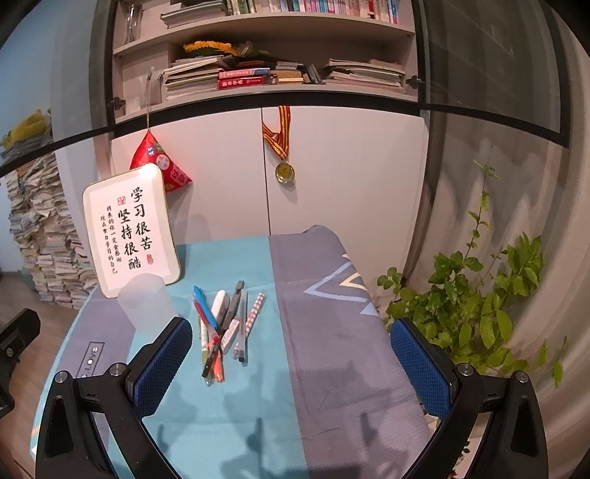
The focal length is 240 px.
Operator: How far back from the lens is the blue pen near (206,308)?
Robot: 33.4 cm
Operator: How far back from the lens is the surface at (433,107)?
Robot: 55.3 cm
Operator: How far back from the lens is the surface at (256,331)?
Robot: 33.2 cm
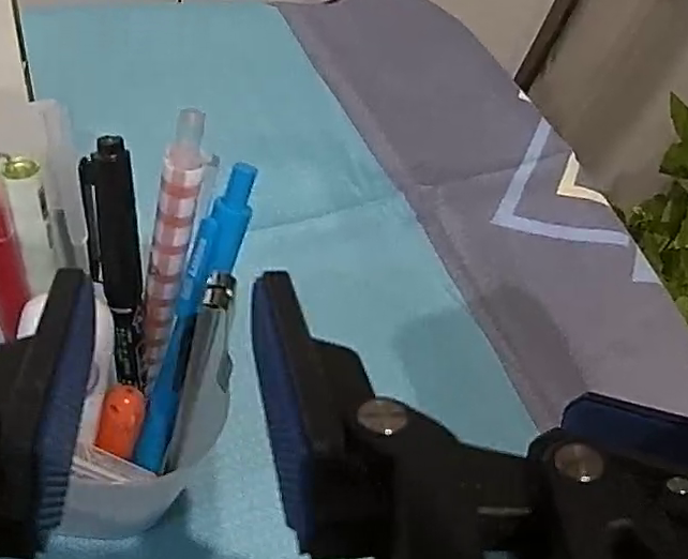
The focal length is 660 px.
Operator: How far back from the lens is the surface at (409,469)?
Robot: 7.9 cm
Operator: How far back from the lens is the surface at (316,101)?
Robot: 38.4 cm
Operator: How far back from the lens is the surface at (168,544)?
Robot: 22.4 cm
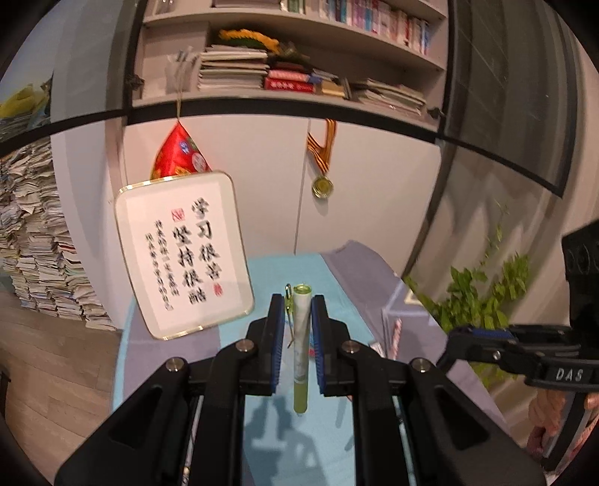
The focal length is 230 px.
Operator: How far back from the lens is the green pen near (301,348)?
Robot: 12.6 cm
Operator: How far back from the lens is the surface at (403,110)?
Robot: 70.2 cm
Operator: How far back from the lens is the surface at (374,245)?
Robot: 86.6 cm
